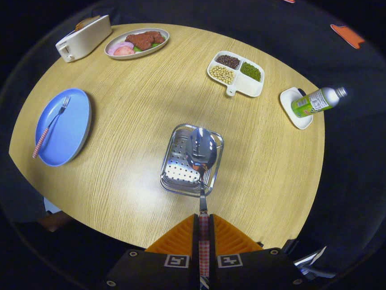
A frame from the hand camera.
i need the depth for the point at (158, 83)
30.9 centimeters.
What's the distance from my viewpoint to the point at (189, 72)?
32.3 centimeters.
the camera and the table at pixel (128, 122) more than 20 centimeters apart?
Yes.
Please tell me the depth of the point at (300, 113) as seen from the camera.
30.8 centimeters.
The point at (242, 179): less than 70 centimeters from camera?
Yes.
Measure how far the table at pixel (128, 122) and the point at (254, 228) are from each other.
39.4 centimeters.
